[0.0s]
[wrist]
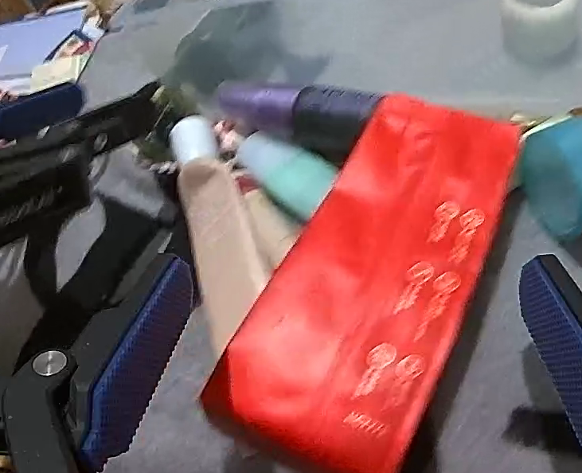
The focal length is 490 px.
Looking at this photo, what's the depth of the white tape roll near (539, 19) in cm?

13.9

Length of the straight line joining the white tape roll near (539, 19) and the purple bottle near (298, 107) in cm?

9.8

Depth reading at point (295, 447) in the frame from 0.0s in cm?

11.8

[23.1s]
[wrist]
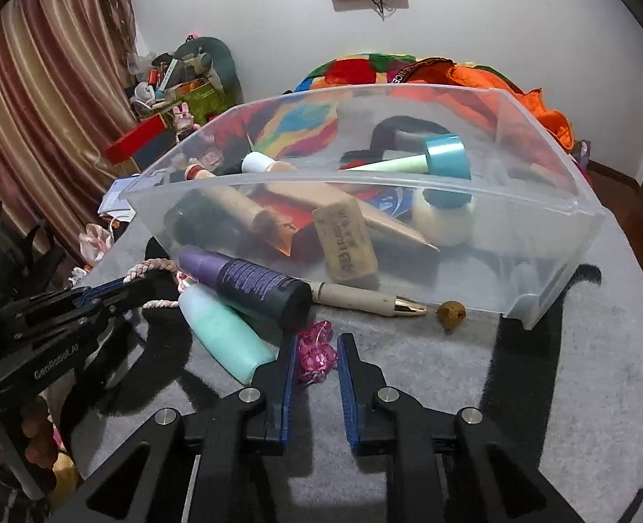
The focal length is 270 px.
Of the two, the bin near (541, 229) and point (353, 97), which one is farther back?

point (353, 97)

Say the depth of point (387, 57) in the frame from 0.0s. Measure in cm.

17.8

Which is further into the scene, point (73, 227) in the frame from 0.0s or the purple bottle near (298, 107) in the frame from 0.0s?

point (73, 227) in the frame from 0.0s

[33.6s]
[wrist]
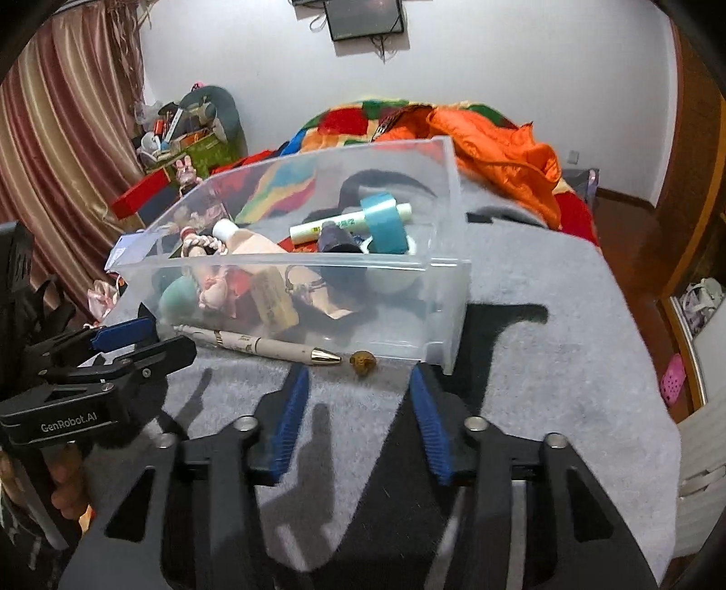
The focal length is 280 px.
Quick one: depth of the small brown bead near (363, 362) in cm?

14.5

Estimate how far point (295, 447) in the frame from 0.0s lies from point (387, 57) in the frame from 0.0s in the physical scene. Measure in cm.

14.2

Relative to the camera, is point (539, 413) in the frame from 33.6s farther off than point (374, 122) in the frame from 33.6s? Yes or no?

no

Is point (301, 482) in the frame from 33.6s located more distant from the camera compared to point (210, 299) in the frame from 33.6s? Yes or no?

no

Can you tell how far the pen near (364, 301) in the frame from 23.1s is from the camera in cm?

13.2

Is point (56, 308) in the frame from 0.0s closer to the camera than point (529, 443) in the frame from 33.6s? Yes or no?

no

